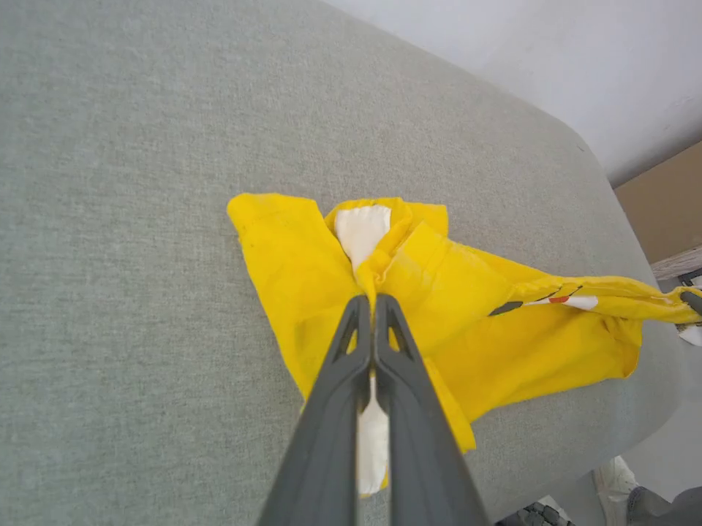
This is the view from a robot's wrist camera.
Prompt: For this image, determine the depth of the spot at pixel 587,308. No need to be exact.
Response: 29 cm.

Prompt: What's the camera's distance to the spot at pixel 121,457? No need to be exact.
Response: 16 cm.

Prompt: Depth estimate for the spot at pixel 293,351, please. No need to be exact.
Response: 17 cm.

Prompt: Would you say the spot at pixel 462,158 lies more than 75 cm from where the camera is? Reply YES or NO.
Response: NO.

